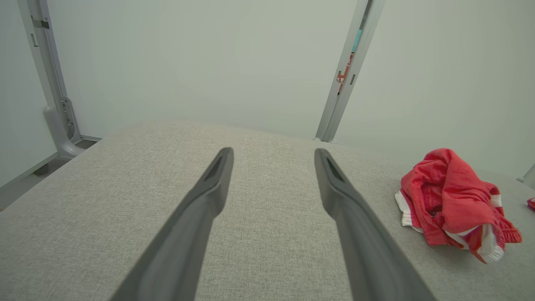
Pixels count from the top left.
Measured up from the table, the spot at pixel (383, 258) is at 15.8 cm.
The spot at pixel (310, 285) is 0.0 cm above the table.
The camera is 20.8 cm above the table.
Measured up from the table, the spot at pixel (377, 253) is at 15.7 cm.
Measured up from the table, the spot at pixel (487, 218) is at 7.6 cm.
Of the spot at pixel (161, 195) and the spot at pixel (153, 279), the spot at pixel (161, 195) is lower.
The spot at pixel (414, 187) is 4.3 cm above the table.
